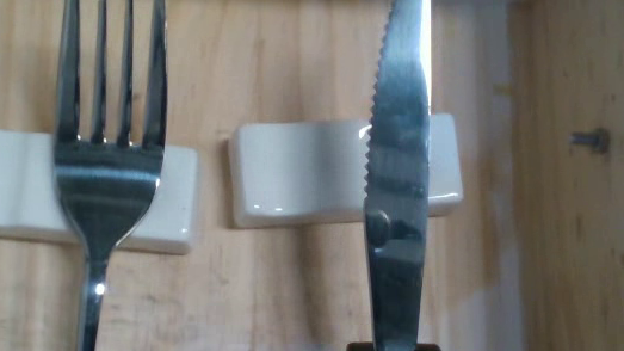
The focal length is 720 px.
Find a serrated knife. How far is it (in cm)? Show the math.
Pixel: (397, 184)
Edge pixels: (367, 180), (429, 181)
Apparent span = sqrt((429 - 367)**2 + (181 - 180)**2) = 62 px
Actual span ~ 1.5 cm
Depth = focal length * actual span / apparent span = 720 * 1.5 / 62 = 17.4 cm
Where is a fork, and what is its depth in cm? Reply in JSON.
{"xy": [103, 184], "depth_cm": 21.6}
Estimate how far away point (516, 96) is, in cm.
25.8
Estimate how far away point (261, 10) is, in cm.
25.4
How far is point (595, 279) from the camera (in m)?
0.214
